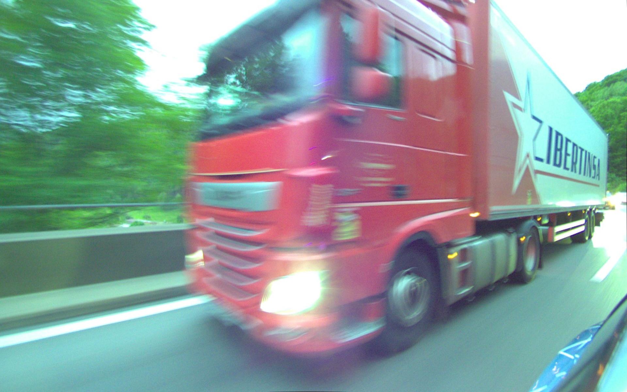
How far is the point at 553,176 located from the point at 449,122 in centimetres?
444

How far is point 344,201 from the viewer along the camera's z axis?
2556 millimetres

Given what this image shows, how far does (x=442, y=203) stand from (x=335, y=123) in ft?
5.16

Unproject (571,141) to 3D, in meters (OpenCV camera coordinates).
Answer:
(6.11, -1.13, 7.55)

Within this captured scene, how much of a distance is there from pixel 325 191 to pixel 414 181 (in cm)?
95

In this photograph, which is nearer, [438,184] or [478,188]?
[438,184]

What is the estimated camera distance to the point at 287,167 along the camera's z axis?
3.07m

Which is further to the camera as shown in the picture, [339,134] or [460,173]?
[460,173]

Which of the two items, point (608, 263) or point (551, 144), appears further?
point (608, 263)

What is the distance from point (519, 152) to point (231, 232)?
4423 mm

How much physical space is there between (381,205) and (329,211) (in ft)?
1.60

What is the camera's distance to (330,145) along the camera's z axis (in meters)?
2.66

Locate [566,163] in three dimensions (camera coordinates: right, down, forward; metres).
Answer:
(5.79, -0.61, 7.30)

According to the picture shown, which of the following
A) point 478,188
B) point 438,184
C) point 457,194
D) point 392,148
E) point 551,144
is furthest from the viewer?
point 551,144

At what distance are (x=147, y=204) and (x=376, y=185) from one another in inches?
161

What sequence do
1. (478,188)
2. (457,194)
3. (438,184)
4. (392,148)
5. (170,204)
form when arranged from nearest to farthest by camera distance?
(392,148) < (438,184) < (457,194) < (478,188) < (170,204)

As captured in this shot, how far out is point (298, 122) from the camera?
2.94 metres

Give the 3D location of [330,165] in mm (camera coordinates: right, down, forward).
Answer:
(177, -213, 2655)

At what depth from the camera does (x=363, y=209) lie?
263 centimetres

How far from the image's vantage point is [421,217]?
10.3ft

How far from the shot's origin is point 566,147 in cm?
728

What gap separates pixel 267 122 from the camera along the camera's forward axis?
11.2 feet

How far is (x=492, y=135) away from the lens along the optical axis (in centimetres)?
428
